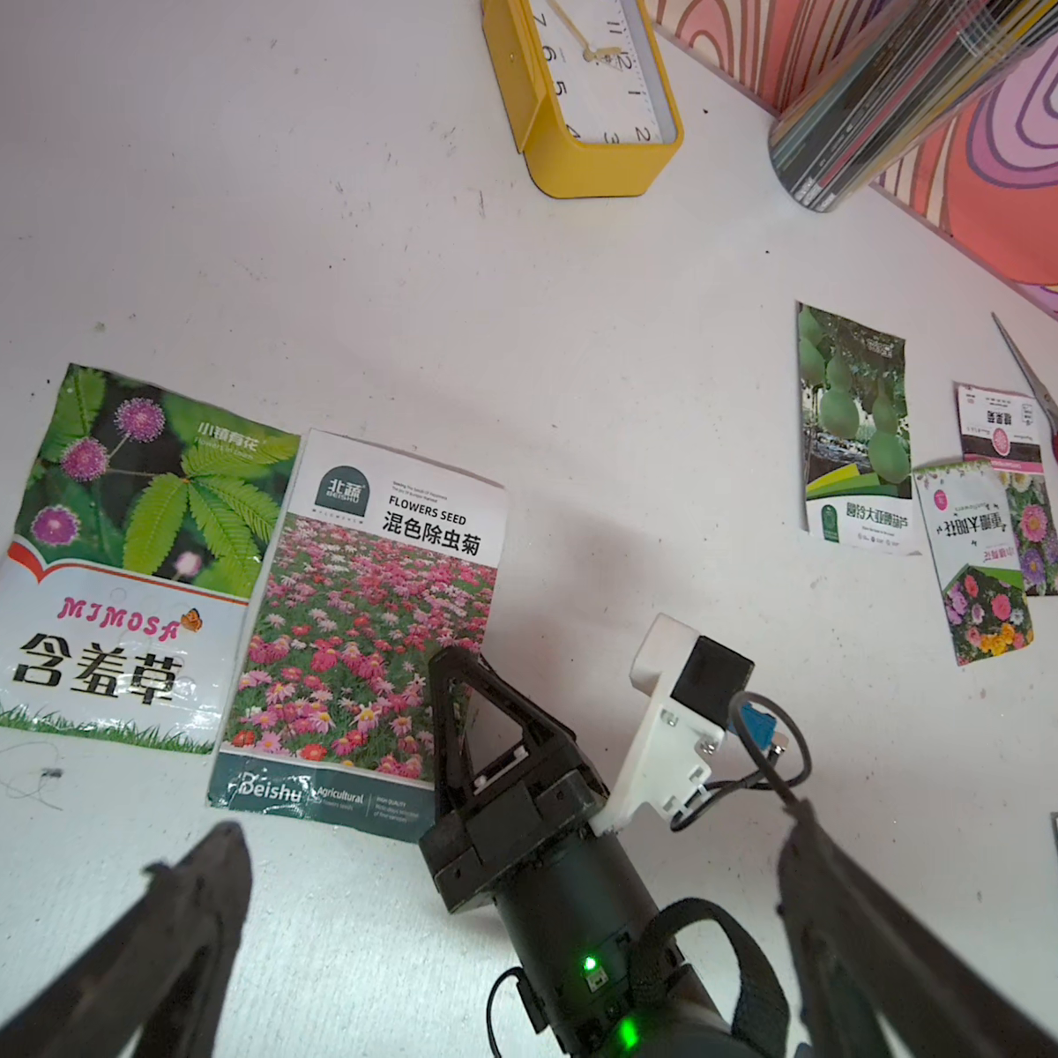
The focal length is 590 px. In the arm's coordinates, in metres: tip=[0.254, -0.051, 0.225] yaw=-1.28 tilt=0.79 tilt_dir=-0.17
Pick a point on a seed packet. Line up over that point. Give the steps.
Seed packet: pixel (94, 648)
Where the gripper would land: (331, 728)
Gap right in the picture ≈ -0.100 m
Gap up in the picture ≈ 0.034 m
Picture right, in the arm's axes = (cos(yaw), sin(yaw)) = (cos(-1.28), sin(-1.28)) = (0.287, -0.958)
Picture up, in the arm's axes = (-sin(yaw), cos(yaw)) = (0.958, 0.287)
Move = gap right × picture right + gap up × picture up = -0.100 × (0.287, -0.958) + 0.034 × (0.958, 0.287) = (0.004, 0.106) m
Target = tip + move = (0.254, -0.051) + (0.004, 0.106) = (0.258, 0.055) m
Distance to move = √(0.004² + 0.106²) = 0.106 m
Lined up before the move (within 0.02 m)? 0.106 ≥ 0.02, so no
